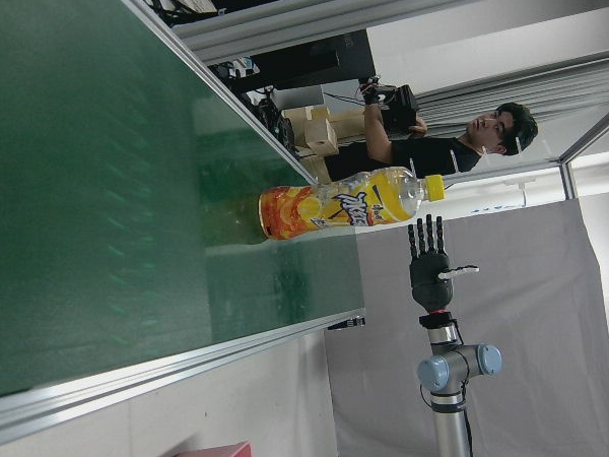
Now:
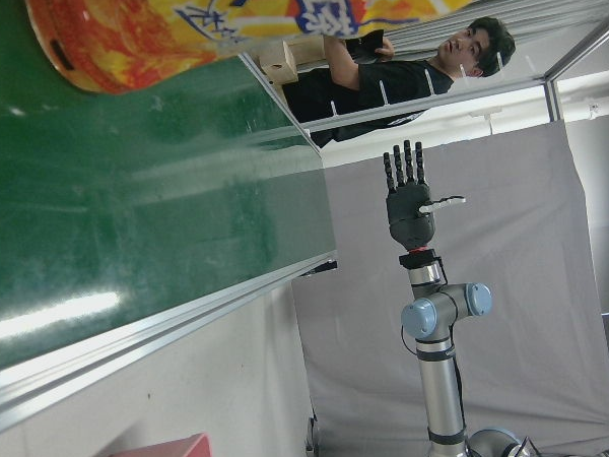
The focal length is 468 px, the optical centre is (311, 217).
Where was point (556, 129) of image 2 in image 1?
[571, 207]
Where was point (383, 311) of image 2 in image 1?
[407, 367]
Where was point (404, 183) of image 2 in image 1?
[426, 251]
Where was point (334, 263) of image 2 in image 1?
[362, 320]
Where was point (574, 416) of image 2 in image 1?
out of view
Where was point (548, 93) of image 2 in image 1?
[563, 175]
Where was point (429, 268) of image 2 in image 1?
[447, 329]
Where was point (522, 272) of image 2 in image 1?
[539, 338]
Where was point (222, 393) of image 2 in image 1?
[259, 424]
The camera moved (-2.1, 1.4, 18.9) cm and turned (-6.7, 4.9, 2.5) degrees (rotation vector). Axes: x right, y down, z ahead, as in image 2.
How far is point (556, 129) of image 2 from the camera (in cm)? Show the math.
Match in image 1: (571, 207)
Lens distortion: small
Without the rotation = (571, 207) rotated by (6.7, -4.9, -2.5) degrees = (521, 143)
Disparity in x = 521 - 556 = -35 px
Pixels from centre = 521 - 311 = 210 px
Depth = (focal length × move right - pixels from centre × move ahead) / disparity = (468 × (-2.1) - 210 × 18.9) / (-35) = (-982.8 - 3969) / (-35) = -4951.8 / (-35) = 141.5 cm
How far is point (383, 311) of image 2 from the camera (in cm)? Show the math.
Match in image 1: (407, 367)
Lens distortion: small
Without the rotation = (407, 367) rotated by (6.7, -4.9, -2.5) degrees = (369, 304)
Disparity in x = 369 - 383 = -14 px
Pixels from centre = 369 - 311 = 58 px
Depth = (focal length × move right - pixels from centre × move ahead) / disparity = (468 × (-2.1) - 58 × 18.9) / (-14) = (-982.8 - 1096.2) / (-14) = -2079 / (-14) = 148.5 cm
